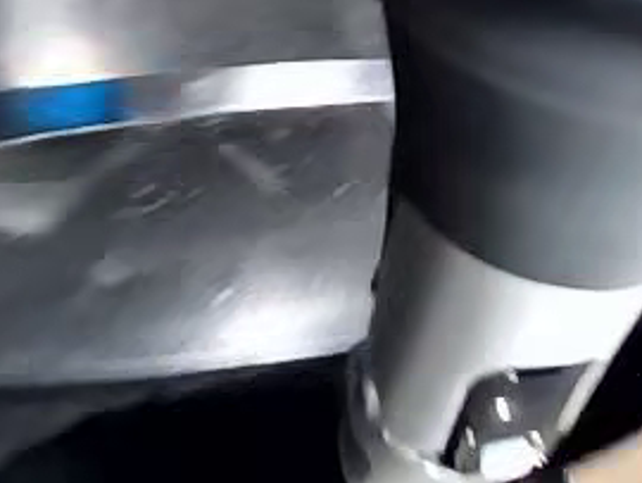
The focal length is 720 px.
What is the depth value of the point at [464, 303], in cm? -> 16 centimeters
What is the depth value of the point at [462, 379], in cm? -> 17 centimeters
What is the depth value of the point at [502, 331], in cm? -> 16 centimeters
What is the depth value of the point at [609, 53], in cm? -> 10 centimeters
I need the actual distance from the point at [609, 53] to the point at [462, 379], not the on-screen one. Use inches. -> 4 inches
